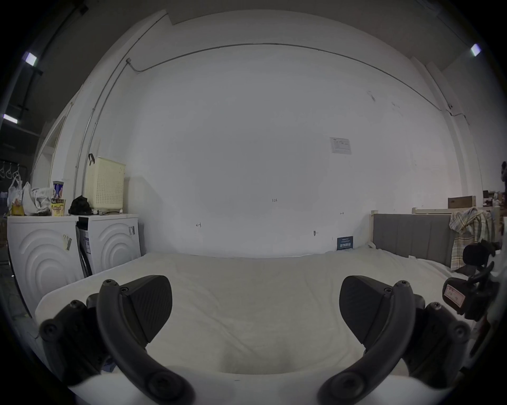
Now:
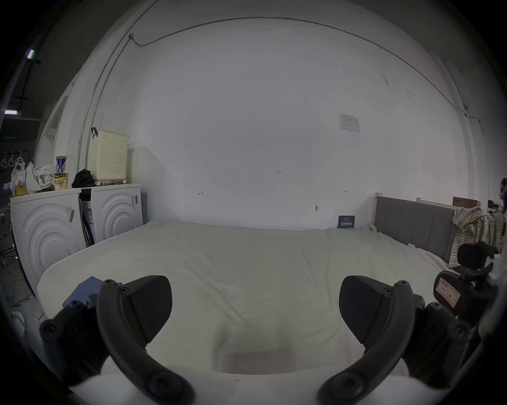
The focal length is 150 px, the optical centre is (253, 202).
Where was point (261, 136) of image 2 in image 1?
[256, 165]
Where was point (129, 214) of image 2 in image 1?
[127, 245]
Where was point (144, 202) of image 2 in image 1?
[141, 234]
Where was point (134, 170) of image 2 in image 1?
[130, 199]
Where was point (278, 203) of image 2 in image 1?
[276, 231]
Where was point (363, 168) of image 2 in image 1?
[357, 188]
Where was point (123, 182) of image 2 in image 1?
[120, 211]
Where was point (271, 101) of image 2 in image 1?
[263, 130]
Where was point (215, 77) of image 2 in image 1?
[208, 107]
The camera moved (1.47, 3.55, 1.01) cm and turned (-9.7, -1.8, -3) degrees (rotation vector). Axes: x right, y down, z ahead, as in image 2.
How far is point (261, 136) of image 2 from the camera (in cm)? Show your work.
Same point in image 1: (256, 165)
Lens distortion: too large to triangulate
Depth by eye ≈ 115.0 cm
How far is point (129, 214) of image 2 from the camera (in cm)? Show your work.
Same point in image 1: (127, 245)
Lens distortion: too large to triangulate
Depth by eye ≈ 99.9 cm
